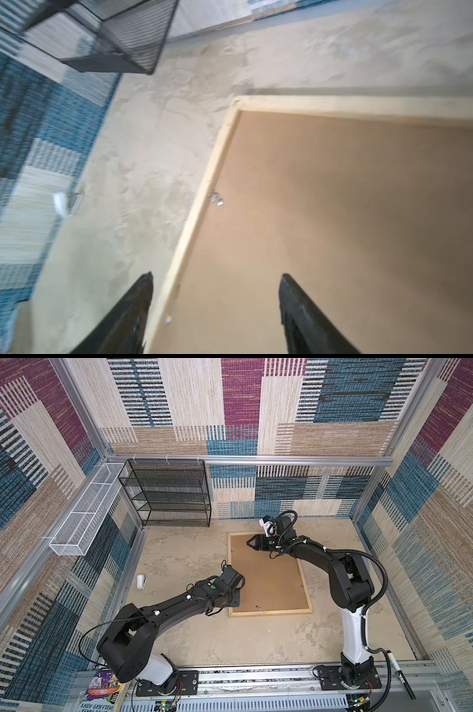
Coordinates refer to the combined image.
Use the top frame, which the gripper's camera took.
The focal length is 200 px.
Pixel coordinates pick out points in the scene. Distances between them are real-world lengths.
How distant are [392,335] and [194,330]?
0.558 ft

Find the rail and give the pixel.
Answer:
(365,104)

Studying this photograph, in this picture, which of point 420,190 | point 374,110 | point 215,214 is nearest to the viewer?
point 420,190

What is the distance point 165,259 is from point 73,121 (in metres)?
0.500

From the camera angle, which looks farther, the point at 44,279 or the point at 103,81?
the point at 103,81

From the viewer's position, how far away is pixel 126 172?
363 millimetres

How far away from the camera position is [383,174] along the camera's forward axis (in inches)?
6.39

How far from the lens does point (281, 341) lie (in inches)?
6.57

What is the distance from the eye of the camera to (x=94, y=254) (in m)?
0.353

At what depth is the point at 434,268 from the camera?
137 mm

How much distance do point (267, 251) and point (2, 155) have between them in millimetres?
633

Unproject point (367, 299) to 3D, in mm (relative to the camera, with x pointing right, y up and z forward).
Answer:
(89, -79, 148)

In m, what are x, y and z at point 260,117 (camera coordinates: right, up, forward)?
(0.025, 0.065, 0.235)

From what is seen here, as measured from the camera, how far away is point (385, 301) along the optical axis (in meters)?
0.144

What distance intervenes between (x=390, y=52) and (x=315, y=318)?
208 millimetres

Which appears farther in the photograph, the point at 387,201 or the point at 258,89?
the point at 258,89

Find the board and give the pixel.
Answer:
(349,214)

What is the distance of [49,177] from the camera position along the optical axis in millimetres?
494

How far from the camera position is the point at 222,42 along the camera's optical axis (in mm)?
308
